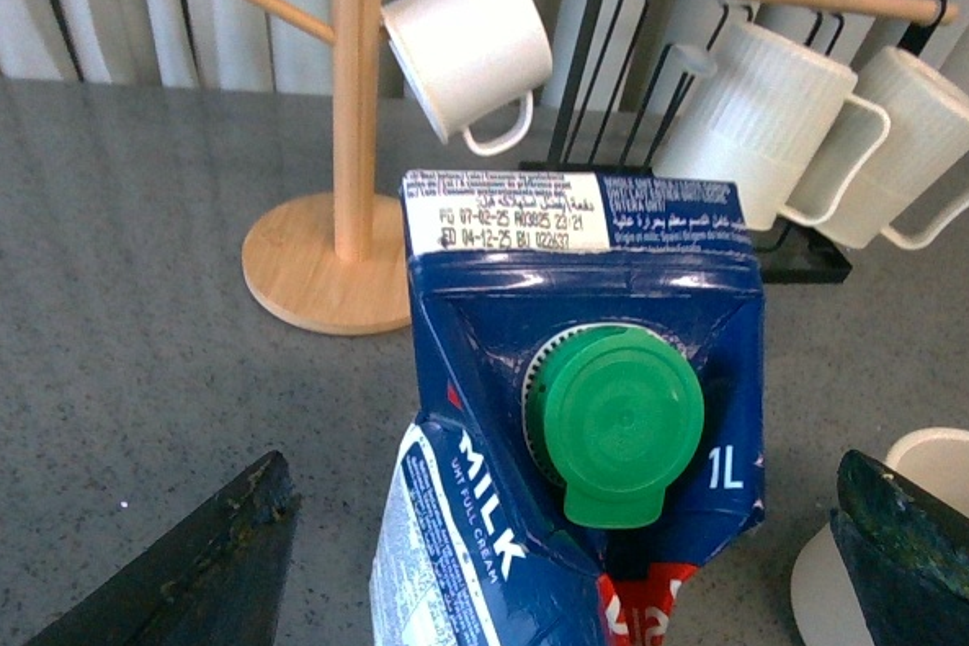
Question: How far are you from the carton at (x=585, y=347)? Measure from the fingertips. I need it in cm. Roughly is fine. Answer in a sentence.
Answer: The gap between the jaw tips and the carton is about 2 cm.

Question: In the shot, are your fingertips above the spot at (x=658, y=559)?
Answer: Yes.

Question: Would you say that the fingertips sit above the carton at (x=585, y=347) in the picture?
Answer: No.

